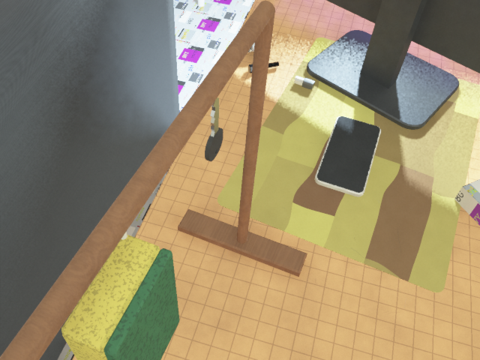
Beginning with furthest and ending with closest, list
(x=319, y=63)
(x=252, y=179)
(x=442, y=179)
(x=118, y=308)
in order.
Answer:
1. (x=319, y=63)
2. (x=442, y=179)
3. (x=252, y=179)
4. (x=118, y=308)

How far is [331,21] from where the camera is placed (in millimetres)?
931

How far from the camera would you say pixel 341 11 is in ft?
3.134

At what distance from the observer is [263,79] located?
1.308ft

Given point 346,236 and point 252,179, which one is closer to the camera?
point 252,179

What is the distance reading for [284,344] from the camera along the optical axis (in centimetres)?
52.7

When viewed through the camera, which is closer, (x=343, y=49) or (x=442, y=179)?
(x=442, y=179)

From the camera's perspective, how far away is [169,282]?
0.839 ft

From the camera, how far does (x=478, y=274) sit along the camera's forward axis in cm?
59.6

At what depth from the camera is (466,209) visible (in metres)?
0.653

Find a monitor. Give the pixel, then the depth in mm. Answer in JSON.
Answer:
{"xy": [388, 52], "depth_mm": 757}

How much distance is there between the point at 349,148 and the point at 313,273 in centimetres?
21.3

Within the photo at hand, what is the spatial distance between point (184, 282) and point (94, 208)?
616mm

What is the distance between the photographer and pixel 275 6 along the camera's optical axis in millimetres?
954

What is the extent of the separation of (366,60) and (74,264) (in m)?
0.686

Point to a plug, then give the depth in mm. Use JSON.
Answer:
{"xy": [304, 82], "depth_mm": 793}

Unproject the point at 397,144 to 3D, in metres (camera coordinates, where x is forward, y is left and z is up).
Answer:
(0.730, -0.236, 0.053)

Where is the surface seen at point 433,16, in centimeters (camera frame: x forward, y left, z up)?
(70.4, -28.0, 23.6)

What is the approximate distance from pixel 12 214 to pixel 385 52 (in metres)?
0.658
